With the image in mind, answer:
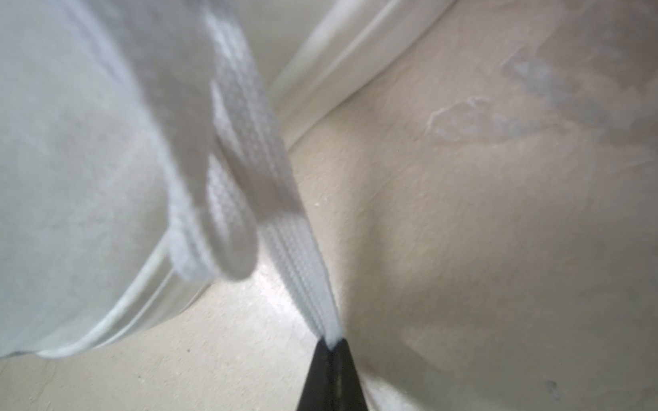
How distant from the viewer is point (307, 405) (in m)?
0.066

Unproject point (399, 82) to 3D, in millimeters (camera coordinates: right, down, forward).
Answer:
(24, -40, 93)

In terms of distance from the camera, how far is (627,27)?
75 millimetres

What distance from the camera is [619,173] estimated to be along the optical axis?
78 mm

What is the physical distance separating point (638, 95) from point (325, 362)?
115 millimetres

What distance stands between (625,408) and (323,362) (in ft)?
0.307

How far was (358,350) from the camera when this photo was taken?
10.5 cm

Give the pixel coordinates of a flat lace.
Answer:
[305, 276]

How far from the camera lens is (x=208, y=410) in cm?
12.9

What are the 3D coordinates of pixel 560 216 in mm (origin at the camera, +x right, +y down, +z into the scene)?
(72, 3, 83)

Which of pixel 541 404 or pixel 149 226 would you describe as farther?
pixel 541 404

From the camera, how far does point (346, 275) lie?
4.10 inches

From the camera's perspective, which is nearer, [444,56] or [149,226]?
[149,226]

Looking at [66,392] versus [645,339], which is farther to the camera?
[66,392]

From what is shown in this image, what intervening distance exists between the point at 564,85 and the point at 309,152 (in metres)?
0.083

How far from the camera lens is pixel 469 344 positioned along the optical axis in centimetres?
9.3

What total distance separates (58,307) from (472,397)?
0.414ft

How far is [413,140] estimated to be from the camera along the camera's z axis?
93 mm
